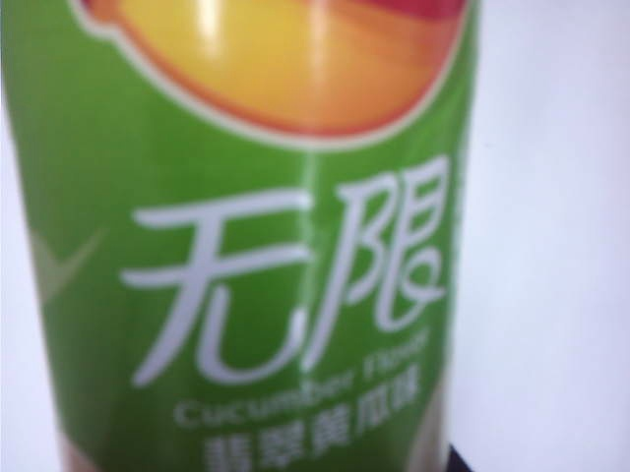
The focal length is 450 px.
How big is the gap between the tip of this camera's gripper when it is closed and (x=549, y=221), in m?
0.179

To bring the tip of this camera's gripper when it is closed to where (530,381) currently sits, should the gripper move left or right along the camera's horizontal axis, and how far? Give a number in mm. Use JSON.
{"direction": "right", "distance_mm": 109}

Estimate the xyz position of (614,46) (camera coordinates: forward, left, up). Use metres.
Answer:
(0.221, -0.144, 0.095)

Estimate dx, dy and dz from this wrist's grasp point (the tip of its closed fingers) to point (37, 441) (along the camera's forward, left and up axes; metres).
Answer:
(0.147, 0.145, -0.073)

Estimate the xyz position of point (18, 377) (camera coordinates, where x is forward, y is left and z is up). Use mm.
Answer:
(245, 167, -77)

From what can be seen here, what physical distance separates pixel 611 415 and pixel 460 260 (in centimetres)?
10.1

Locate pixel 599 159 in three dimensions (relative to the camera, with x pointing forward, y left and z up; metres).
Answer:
(0.219, -0.135, 0.038)

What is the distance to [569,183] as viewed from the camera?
0.220 meters

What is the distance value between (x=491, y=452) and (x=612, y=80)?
192 mm

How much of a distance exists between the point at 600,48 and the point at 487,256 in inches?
4.62

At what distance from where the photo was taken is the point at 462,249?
0.224 metres

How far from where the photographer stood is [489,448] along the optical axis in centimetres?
21.7

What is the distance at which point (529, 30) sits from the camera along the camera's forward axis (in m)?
0.226

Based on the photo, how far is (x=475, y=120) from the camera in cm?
22.6

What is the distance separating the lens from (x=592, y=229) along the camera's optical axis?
218mm

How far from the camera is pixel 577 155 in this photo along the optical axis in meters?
0.220

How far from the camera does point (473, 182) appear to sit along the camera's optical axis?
8.84 inches

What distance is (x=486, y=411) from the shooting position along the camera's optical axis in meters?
0.218

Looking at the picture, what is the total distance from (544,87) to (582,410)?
0.159 meters

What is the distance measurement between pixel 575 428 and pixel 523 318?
0.057 m

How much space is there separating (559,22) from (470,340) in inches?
6.52

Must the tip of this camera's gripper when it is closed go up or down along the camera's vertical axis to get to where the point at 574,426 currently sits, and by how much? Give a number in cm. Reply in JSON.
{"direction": "down", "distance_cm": 5.3}
